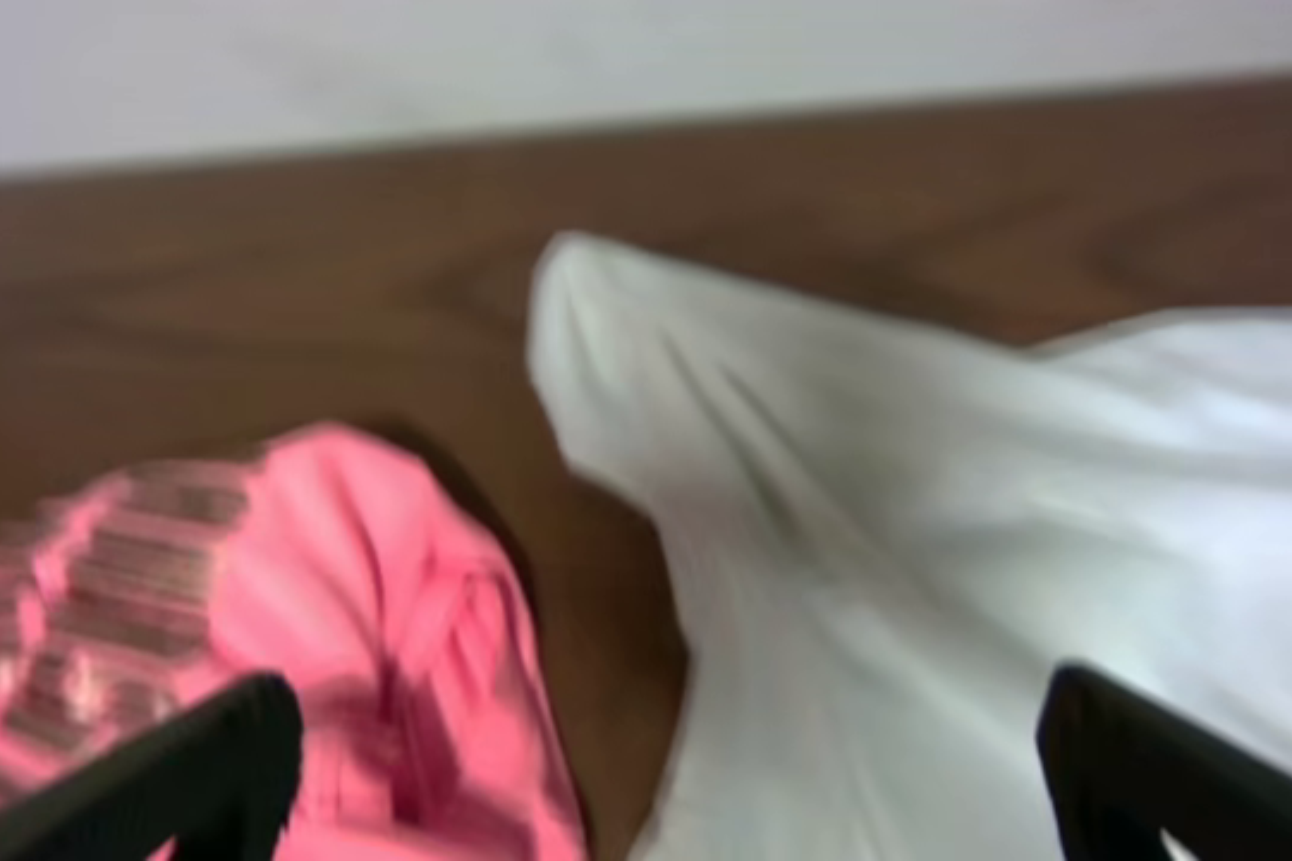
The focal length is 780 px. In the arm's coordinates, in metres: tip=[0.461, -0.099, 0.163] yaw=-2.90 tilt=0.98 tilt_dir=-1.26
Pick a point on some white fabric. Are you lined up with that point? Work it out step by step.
White fabric: at (953, 510)
Going straight down, the gripper lands at: (700, 807)
Offset right in the image ~ 0.093 m
Offset up in the image ~ 0.098 m
Image right, in the arm's axes = (cos(yaw), sin(yaw)) = (cos(-2.90), sin(-2.90)) = (-0.971, -0.239)
Image up, in the arm's axes = (-sin(yaw), cos(yaw)) = (0.239, -0.971)
Move = offset right * image right + offset up * image up = 0.093 * (-0.971, -0.239) + 0.098 * (0.239, -0.971) = (-0.067, -0.117) m
Goal = tip + move = (0.461, -0.099) + (-0.067, -0.117) = (0.394, -0.216) m
Length of the move = sqrt((-0.067)**2 + (-0.117)**2) = 0.135 m
Lined up (within 0.02 m)? 0.135 >= 0.02, so no
